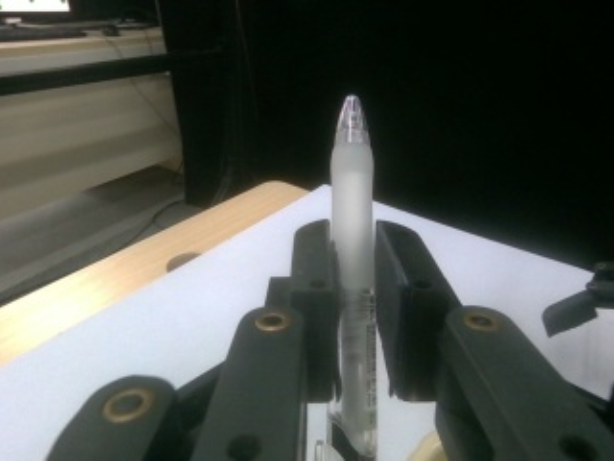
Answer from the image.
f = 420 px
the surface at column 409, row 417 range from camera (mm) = 299
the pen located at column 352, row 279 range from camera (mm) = 90
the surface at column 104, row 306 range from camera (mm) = 414
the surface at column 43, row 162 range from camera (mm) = 1341
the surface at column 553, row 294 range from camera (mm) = 429
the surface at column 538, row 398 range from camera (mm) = 53
